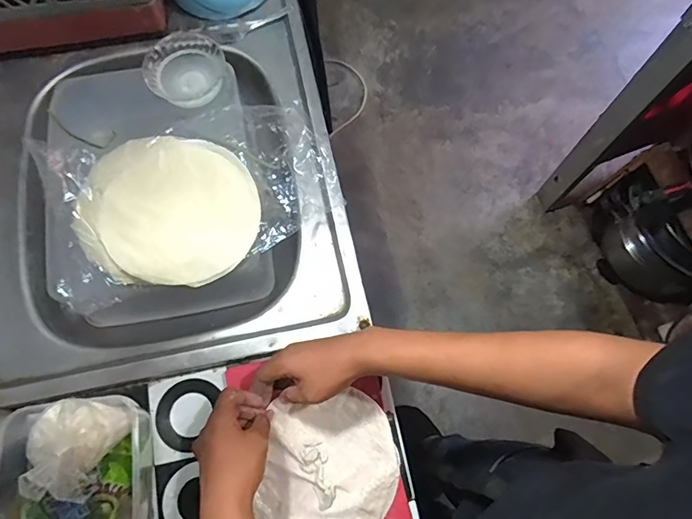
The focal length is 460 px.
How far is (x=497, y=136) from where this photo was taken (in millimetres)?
1685

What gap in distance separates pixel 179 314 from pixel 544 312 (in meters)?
1.183

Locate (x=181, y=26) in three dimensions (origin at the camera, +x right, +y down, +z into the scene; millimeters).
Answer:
(-274, -390, 764)

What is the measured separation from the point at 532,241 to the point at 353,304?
3.718 ft

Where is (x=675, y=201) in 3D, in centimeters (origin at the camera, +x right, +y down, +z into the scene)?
(86.7, -15.2, 120.4)

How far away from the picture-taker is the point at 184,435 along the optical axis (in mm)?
562

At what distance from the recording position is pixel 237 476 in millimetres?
429

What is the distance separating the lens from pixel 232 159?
0.610m

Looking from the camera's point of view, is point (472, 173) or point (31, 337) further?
point (472, 173)

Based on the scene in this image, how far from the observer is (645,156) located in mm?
1262

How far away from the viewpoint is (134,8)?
2.228 feet

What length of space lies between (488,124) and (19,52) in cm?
144.4

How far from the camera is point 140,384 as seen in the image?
22.81 inches

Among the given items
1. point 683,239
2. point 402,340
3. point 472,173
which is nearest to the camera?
point 402,340

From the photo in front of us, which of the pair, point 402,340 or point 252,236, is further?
point 252,236

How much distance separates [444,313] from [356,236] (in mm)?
378

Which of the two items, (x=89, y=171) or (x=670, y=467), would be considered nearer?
(x=670, y=467)

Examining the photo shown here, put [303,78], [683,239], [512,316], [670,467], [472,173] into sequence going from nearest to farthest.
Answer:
[670,467] → [303,78] → [683,239] → [512,316] → [472,173]

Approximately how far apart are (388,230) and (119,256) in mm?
1075

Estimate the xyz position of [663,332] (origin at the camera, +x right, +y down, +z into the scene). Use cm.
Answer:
(101.3, 23.4, 145.7)

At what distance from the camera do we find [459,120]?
5.683 feet

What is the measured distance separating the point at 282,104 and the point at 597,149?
978 mm

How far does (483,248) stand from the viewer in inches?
60.00
